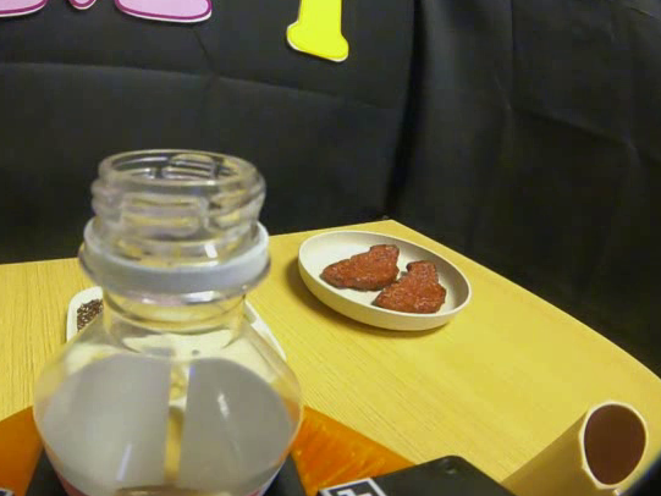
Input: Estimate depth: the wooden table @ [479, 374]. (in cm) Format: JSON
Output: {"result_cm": 34.1}
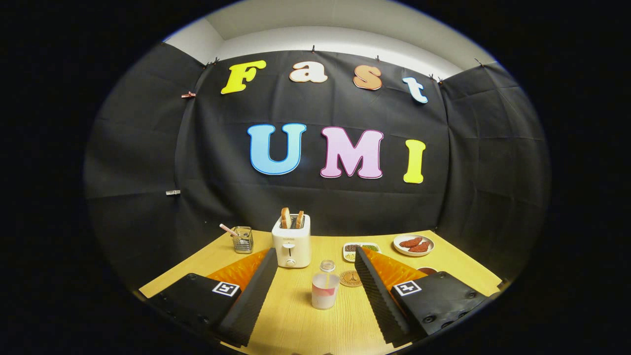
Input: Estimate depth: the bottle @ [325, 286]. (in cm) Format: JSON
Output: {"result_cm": 25.6}
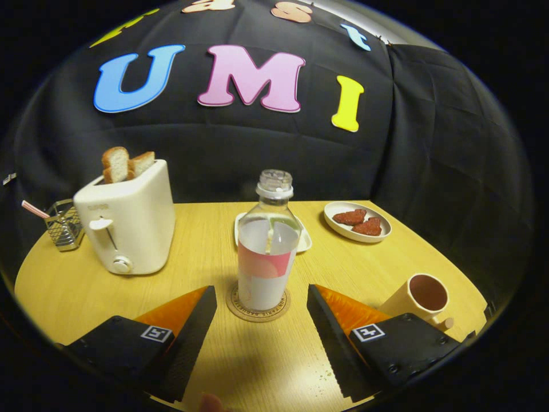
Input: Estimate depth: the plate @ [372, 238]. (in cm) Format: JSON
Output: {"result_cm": 40.2}
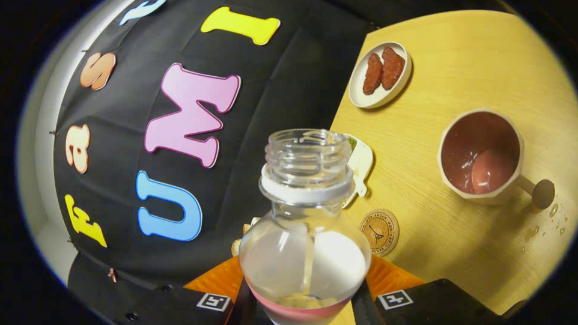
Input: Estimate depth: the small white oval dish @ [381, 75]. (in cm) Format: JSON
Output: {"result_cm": 39.1}
